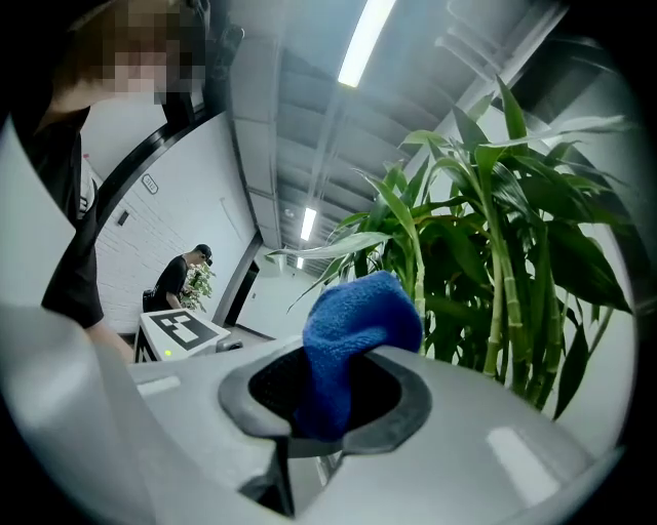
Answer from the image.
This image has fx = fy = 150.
Tell me whether pixel <406, 167> is closer to the camera than pixel <199, 267>. Write 1 for yes and 0 for no.
1
Pixel <190, 281> — depth?
It's 2.01 metres away.
How far is it from pixel <248, 277> over to pixel <190, 281>?
~3.65 metres
Need depth of pixel <335, 186> from the camera.
The camera is 2.48 metres from pixel <335, 186>.
Work out how far pixel <237, 195> is from the camera's viewpoint.
Maybe 2.95 metres.
